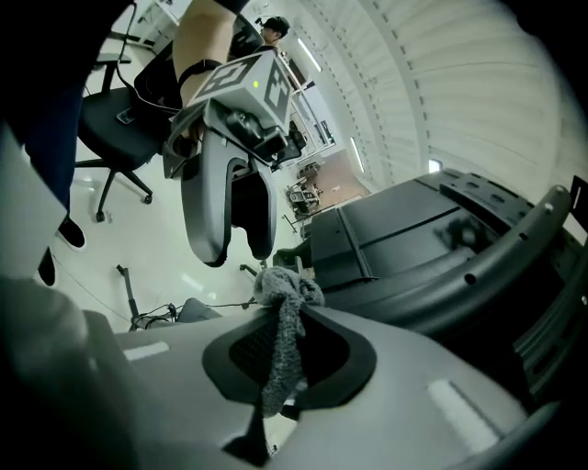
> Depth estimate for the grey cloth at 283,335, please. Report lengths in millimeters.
~76 mm.
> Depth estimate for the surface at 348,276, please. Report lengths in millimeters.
~266 mm.
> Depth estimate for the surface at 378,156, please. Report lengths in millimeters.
~3028 mm.
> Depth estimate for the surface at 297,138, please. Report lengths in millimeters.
~2111 mm.
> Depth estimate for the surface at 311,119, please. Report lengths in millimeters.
~3704 mm.
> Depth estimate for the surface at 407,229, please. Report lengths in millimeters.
~290 mm.
